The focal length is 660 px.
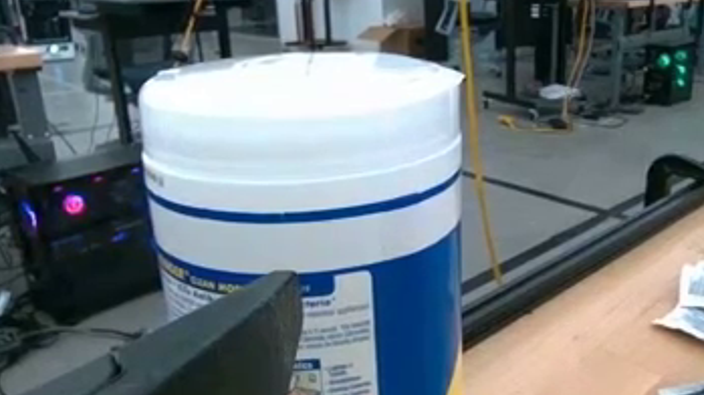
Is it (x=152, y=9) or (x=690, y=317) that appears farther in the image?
(x=152, y=9)

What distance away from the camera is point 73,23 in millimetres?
2499

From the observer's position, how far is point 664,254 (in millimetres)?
535

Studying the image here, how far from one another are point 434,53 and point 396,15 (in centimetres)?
51.5

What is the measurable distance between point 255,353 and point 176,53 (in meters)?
2.778

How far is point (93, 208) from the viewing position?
2.196 m

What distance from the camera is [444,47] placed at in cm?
586.8

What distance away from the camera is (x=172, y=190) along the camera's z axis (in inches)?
7.81

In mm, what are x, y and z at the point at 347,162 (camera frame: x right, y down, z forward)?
(0, -10, 182)

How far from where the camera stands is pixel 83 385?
2.92 inches

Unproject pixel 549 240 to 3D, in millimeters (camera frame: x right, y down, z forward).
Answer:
(786, 173, 2520)

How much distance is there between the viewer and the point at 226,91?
7.72 inches

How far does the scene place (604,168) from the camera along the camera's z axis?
3.281 metres

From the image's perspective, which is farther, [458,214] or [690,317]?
[690,317]

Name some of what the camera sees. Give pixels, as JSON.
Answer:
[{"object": "bottle", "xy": [311, 293]}]

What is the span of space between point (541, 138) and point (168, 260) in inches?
154.43

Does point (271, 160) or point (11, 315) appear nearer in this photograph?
point (271, 160)

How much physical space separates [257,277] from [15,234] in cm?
220.8
